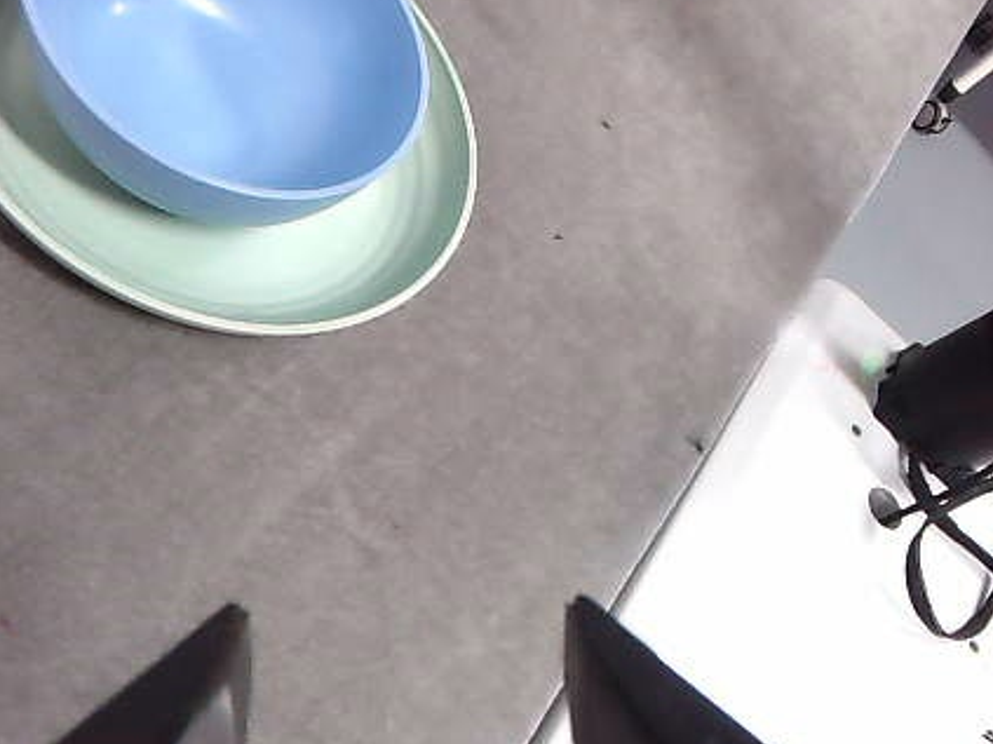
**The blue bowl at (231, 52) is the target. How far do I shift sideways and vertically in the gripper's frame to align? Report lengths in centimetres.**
The gripper should go 6.9 cm left and 4.5 cm up.

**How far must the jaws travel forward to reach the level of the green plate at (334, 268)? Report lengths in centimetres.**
About 27.7 cm, forward only.

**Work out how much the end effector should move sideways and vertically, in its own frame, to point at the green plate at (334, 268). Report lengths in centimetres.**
Go 3.0 cm left and 2.9 cm down.

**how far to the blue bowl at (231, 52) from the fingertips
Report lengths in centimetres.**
About 32.6 cm straight-line.

